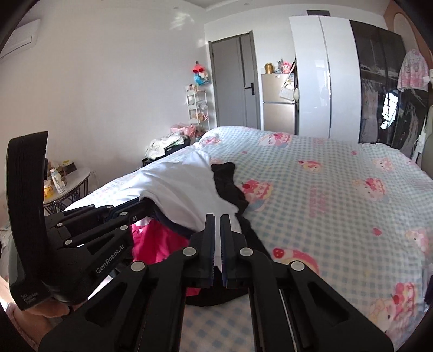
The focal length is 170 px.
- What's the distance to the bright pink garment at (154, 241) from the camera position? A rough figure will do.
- ~0.3 meters
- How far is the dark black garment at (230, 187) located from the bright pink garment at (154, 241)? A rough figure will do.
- ~0.3 meters
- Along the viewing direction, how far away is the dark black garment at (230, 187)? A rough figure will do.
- ~0.5 meters
